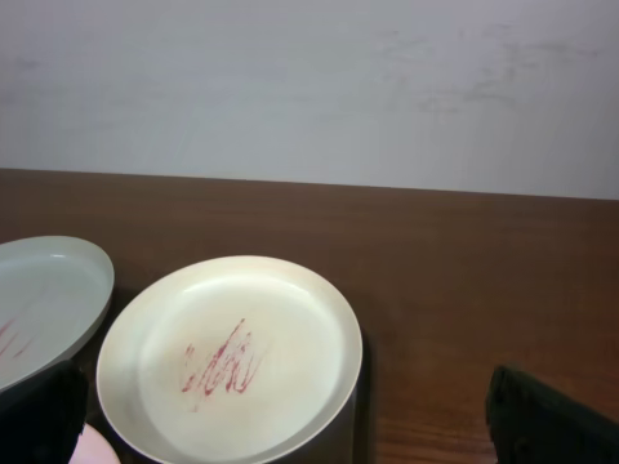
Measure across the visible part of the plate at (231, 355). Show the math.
True span ≈ 18.3 cm
Edge pixels: (98, 360), (360, 360)
Span in pixels = 360 − 98 = 262 px
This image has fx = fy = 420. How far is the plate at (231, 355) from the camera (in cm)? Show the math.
Distance from the camera = focal length × true span / span in pixels = 420 × 18.3 / 262 = 29.3 cm
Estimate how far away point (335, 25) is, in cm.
52.8
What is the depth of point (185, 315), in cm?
34.5
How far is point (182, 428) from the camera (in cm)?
26.8
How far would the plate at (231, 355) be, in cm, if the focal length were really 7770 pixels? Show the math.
Distance from the camera = focal length × true span / span in pixels = 7770 × 18.3 / 262 = 542.7 cm
